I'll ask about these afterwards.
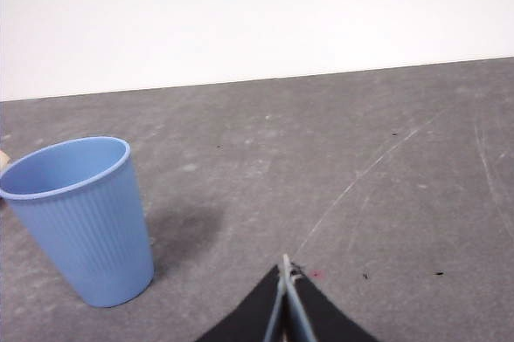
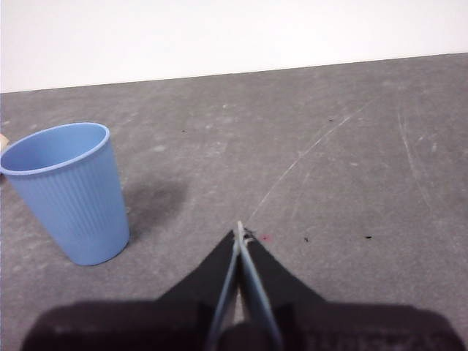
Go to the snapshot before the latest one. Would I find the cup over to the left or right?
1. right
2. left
2
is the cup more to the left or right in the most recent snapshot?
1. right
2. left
2
